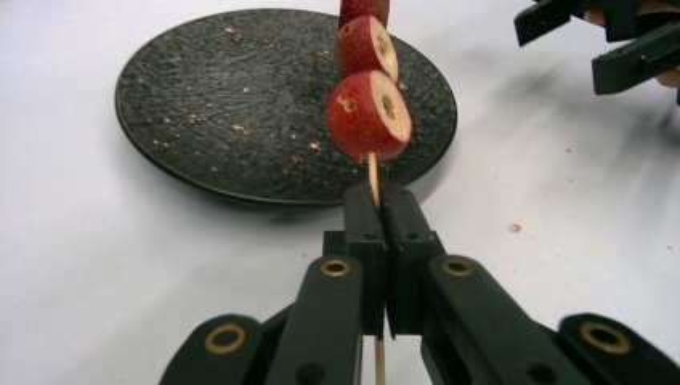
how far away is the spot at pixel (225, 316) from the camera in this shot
That's 6.2 cm.
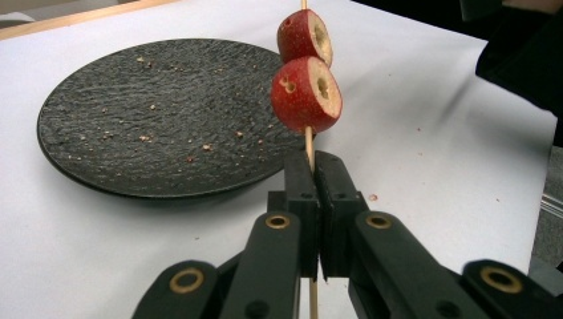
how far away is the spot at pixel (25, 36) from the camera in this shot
That's 32.2 cm.
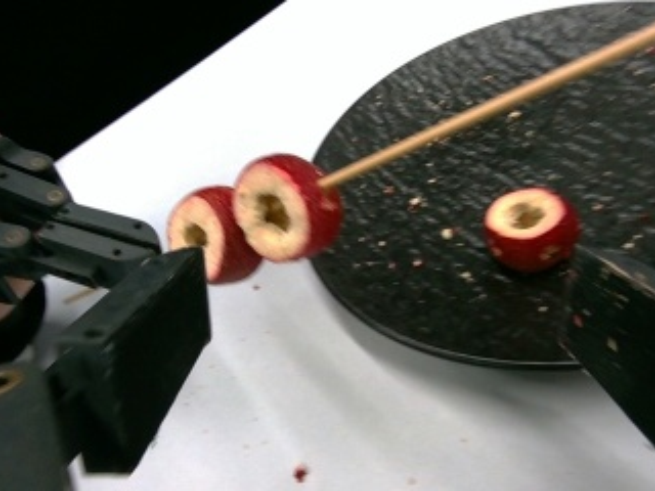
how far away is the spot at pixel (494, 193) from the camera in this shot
That's 19.0 cm.
